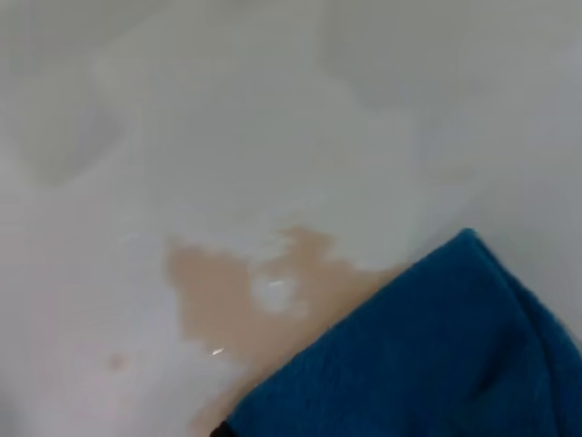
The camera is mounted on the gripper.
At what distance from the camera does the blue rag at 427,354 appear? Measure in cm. The distance from the camera to the blue rag at 427,354 is 22.5 cm.
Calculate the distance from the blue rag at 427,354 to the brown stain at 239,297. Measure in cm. The segment joining the blue rag at 427,354 and the brown stain at 239,297 has a length of 8.1 cm.
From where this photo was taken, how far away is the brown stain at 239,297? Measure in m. The brown stain at 239,297 sits 0.234 m from the camera.
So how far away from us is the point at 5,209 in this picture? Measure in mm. The point at 5,209 is at a depth of 256 mm.
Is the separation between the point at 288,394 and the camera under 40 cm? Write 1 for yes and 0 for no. 1
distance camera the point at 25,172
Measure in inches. The point at 25,172 lies at roughly 10.2 in from the camera.
